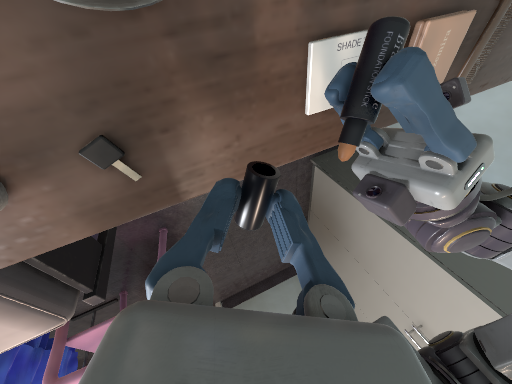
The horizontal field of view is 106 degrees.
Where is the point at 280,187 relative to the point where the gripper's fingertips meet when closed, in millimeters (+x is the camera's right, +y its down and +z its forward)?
(181, -37, 1296)

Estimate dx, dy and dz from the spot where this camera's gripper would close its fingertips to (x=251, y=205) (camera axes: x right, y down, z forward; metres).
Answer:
(-0.001, 0.003, -0.013)

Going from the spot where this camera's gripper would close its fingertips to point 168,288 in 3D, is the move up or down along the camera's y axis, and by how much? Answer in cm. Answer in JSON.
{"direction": "down", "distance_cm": 2.5}

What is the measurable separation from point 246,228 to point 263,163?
41 mm

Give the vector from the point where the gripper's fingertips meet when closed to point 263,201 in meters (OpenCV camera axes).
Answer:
(0.005, 0.001, -0.014)

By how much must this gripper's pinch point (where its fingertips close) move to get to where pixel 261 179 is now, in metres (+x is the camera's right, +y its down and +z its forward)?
(0.004, -0.011, -0.023)

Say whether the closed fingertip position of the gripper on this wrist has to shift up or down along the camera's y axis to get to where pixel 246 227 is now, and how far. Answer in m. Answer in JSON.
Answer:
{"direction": "down", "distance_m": 0.018}

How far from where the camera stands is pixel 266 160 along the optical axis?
0.711 feet

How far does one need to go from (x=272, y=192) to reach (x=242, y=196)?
0.02 metres

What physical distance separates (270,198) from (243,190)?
0.02m

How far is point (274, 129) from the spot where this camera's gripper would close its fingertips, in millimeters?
102

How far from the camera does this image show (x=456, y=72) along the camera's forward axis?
25.6 centimetres

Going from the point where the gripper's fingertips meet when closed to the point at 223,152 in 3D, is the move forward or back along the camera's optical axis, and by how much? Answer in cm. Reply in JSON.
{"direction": "forward", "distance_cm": 6.6}

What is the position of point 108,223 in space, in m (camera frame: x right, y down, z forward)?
(-0.141, 0.030, 0.185)

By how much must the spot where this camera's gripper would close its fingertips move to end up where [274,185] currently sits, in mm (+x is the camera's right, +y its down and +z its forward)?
(11, -8, -18)

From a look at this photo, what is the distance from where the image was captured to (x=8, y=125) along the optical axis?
0.12m

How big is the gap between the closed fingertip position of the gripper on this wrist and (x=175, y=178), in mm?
100

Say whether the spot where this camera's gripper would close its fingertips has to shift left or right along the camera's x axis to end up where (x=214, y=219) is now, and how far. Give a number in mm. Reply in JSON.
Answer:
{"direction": "left", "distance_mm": 18}

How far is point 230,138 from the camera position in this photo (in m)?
0.18

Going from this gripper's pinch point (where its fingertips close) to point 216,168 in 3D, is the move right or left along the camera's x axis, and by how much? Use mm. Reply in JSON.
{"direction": "left", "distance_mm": 39}
